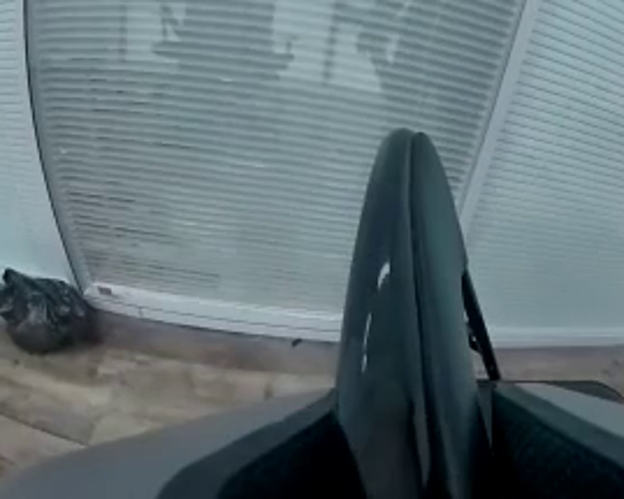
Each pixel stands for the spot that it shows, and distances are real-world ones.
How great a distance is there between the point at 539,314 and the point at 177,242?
110.3cm

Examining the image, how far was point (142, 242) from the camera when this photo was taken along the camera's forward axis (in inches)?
38.36

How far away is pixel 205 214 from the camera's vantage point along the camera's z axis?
895mm

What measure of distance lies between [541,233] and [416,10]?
64.6 centimetres

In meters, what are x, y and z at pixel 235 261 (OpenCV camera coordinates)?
(-0.203, 0.031, 0.966)

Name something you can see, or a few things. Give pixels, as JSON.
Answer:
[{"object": "dark bag", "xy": [42, 307]}]

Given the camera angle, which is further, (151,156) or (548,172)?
(151,156)

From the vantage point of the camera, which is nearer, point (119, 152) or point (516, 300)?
point (119, 152)

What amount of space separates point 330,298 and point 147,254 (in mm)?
522

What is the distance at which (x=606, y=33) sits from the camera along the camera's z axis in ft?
1.596

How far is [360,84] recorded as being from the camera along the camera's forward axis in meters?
0.662

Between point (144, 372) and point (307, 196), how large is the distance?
0.659 meters

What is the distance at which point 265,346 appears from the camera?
1.061 metres

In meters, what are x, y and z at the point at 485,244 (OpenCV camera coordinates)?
(0.449, -0.007, 0.835)

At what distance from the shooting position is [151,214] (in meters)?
0.915

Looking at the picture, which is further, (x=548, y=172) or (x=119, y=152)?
(x=119, y=152)

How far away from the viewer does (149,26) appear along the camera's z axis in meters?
0.653

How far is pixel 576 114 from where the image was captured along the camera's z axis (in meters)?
0.603
